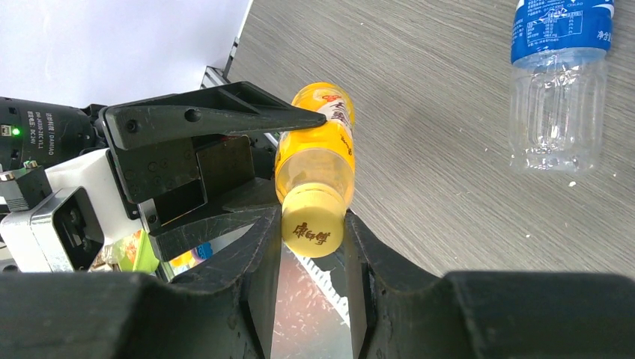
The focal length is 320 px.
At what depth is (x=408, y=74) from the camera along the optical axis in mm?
397

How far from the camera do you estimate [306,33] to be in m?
0.51

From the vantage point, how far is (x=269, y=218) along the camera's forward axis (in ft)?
0.46

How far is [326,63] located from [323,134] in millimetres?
323

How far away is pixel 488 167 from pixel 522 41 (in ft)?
0.41

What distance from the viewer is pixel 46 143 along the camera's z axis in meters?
0.22

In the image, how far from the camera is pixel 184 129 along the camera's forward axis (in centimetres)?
19.2

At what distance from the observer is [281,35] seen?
21.78 inches

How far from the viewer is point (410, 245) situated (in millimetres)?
404

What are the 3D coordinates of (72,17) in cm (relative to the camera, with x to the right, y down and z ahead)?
(-40.7, -26.9, 52.8)

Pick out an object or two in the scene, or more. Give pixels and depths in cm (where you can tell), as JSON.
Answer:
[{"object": "yellow cap", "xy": [313, 230], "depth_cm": 14.2}, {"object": "clear Pepsi bottle", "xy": [558, 82]}]

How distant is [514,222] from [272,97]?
0.27m

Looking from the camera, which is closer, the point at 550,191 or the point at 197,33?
the point at 550,191

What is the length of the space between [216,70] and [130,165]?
0.60 m

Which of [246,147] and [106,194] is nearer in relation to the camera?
[106,194]

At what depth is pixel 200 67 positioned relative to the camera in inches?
28.25

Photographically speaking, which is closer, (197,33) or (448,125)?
(448,125)

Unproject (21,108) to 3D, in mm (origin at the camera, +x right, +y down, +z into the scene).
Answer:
(-197, -48, 212)
